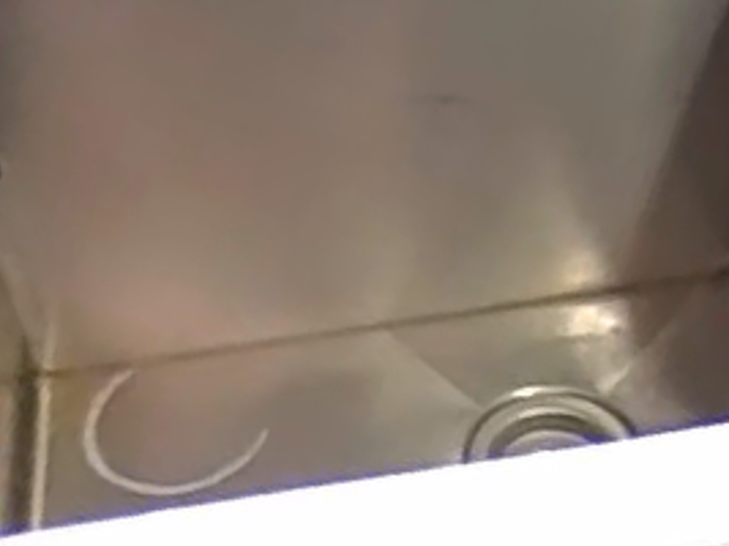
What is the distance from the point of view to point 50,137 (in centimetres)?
102.2

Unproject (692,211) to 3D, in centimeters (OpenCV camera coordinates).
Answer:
(22.6, -4.2, 106.6)

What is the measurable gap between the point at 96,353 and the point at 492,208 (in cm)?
29.3

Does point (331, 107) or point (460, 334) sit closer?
point (331, 107)

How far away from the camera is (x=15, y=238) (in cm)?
106.6

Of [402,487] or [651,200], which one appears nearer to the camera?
[402,487]

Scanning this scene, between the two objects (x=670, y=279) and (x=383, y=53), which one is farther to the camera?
(x=670, y=279)

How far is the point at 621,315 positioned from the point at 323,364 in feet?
0.699

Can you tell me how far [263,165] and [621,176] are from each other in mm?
237

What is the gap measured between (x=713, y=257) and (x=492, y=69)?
0.233m

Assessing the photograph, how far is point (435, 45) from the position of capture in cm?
96.1

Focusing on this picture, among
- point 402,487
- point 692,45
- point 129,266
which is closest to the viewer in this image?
point 402,487

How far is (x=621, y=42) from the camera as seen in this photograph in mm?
960

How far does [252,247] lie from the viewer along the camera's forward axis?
107.8cm

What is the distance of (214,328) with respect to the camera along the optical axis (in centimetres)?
111.2

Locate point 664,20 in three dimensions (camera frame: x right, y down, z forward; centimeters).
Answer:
(18.5, -15.6, 94.7)

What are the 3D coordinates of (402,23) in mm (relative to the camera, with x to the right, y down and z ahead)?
(23, -152, 950)

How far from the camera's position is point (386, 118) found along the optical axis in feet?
3.299

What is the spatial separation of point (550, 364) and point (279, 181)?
9.55 inches

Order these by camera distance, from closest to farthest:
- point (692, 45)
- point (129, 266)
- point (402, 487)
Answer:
point (402, 487) → point (692, 45) → point (129, 266)

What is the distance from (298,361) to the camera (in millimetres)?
1106

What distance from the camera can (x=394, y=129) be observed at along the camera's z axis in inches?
39.83

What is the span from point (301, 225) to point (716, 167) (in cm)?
28.3
